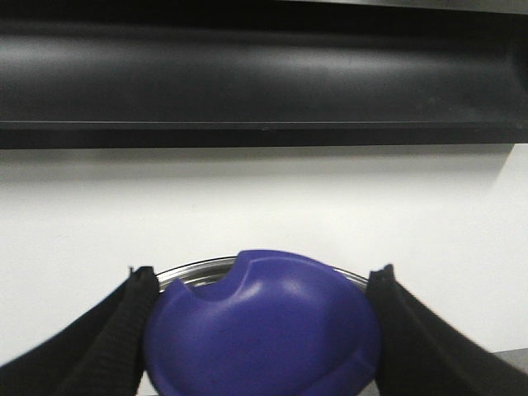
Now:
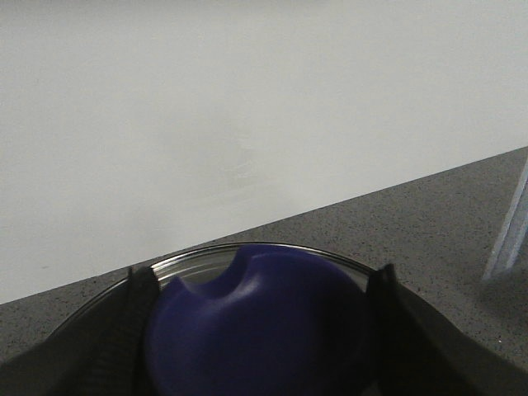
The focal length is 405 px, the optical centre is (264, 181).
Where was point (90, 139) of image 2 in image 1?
hidden
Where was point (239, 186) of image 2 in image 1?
hidden
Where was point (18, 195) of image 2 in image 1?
hidden
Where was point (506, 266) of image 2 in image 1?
out of view
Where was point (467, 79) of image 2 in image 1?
out of view
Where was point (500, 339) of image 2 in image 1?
out of view
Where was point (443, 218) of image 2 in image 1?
out of view
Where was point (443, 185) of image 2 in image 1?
out of view
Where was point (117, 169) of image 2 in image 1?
hidden
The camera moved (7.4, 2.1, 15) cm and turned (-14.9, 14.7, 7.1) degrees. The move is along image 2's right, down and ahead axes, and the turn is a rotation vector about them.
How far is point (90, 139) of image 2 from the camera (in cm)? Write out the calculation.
Same point in image 1: hidden, so can't triangulate
Estimated depth ≈ 33.0 cm
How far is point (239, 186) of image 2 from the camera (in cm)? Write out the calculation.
Same point in image 1: hidden, so can't triangulate
Estimated depth ≈ 42.1 cm
